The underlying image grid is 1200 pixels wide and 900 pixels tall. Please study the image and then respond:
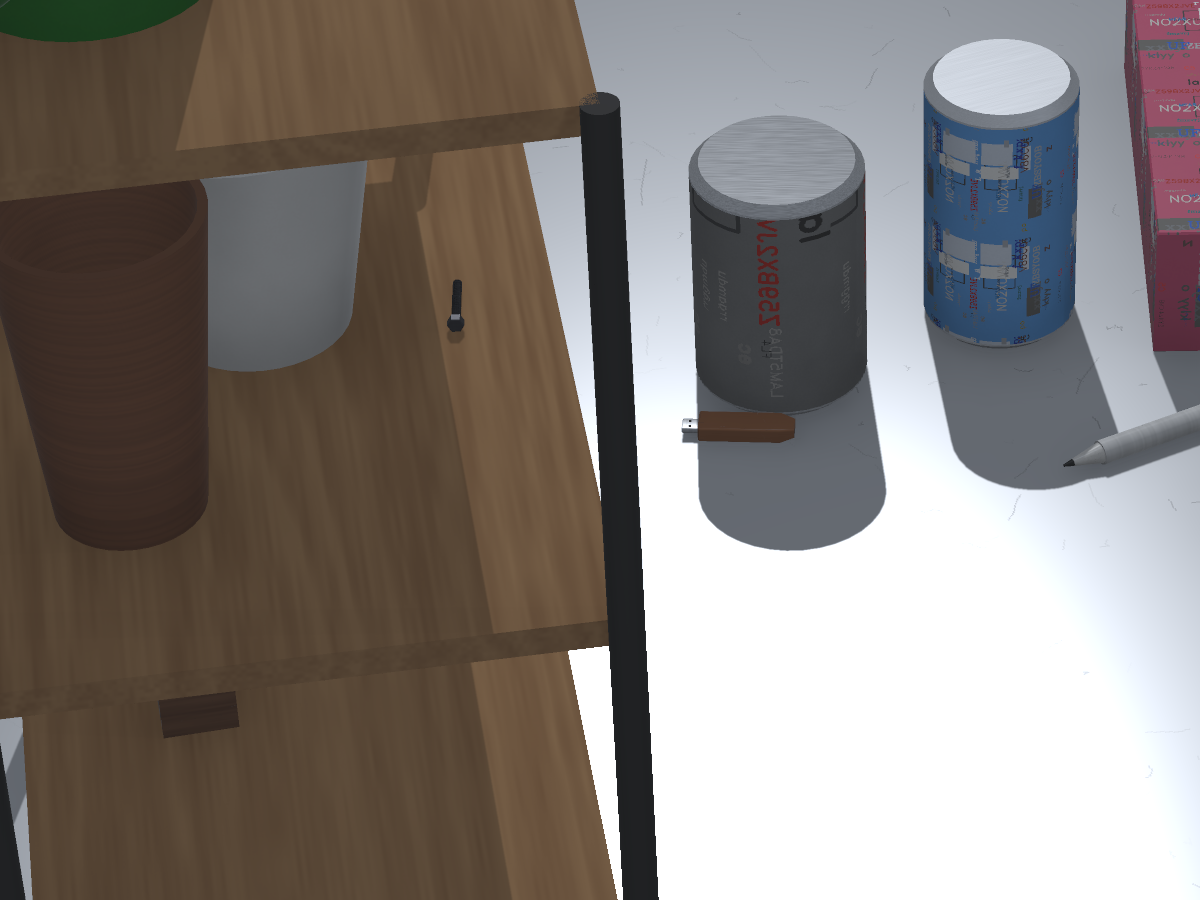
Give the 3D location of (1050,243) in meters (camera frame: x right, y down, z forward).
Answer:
(0.192, -0.088, 2.000)

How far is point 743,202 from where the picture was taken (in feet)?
6.352

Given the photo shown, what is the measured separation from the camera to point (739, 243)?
76.58 inches

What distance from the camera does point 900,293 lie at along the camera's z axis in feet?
6.781

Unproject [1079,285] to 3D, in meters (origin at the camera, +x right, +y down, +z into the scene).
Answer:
(0.211, -0.073, 2.066)

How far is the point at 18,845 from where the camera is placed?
1808 mm

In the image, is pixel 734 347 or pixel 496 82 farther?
pixel 734 347

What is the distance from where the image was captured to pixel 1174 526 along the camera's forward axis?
193.1 cm

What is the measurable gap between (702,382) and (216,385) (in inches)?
23.78

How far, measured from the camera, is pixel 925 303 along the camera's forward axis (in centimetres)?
204.5

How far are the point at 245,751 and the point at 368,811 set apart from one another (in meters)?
0.053

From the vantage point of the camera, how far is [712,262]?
1962 millimetres

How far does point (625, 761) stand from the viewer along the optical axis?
4.477ft

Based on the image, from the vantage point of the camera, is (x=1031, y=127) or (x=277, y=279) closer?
(x=277, y=279)

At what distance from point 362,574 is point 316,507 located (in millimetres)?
35

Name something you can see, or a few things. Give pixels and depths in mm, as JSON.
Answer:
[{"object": "bolt", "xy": [456, 316], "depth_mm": 1447}, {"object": "plug", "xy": [741, 427], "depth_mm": 1984}]

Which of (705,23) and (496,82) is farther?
(705,23)

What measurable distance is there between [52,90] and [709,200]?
725 mm
